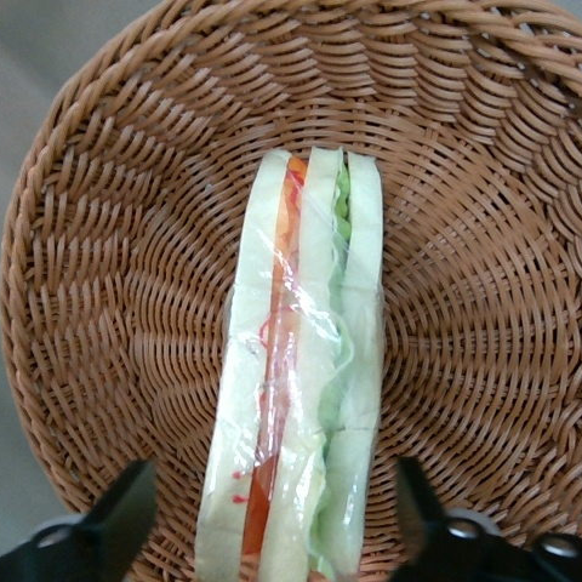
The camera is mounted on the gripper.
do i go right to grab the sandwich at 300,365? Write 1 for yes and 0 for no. 1
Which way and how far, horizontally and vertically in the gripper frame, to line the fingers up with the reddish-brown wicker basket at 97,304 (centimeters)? 9.4 centimeters to the left; 3.5 centimeters up.
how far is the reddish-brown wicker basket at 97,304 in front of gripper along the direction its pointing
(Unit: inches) 3.4 inches.
